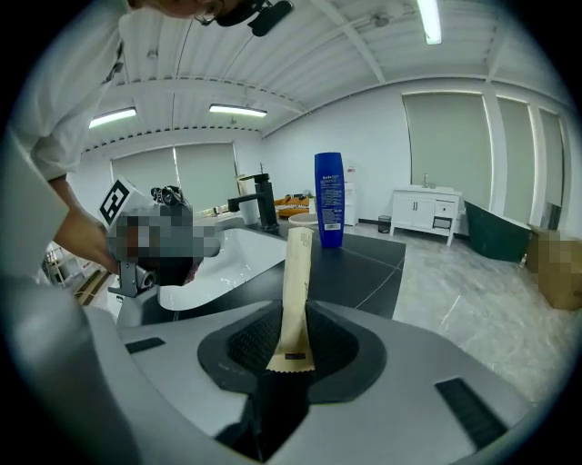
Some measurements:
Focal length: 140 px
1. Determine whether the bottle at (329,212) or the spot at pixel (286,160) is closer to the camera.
The bottle at (329,212)
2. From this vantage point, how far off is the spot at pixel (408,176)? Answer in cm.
196.3 centimetres
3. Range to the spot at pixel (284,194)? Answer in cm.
436.8 centimetres
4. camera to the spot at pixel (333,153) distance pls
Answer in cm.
22.3 centimetres
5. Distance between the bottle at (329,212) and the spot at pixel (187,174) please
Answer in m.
4.413 metres
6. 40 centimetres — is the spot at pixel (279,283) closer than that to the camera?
Yes
